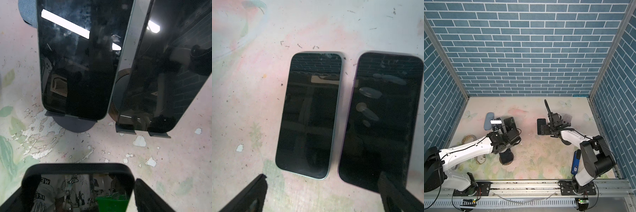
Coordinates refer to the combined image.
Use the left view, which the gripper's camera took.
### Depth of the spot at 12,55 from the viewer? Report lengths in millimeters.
about 184 millimeters

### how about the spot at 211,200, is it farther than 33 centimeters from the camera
no

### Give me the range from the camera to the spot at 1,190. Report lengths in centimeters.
about 14.6 centimeters

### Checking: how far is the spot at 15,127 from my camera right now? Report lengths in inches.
about 6.5 inches

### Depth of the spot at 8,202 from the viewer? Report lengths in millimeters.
about 56 millimeters

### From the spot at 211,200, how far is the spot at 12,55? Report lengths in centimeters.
about 39.6 centimeters

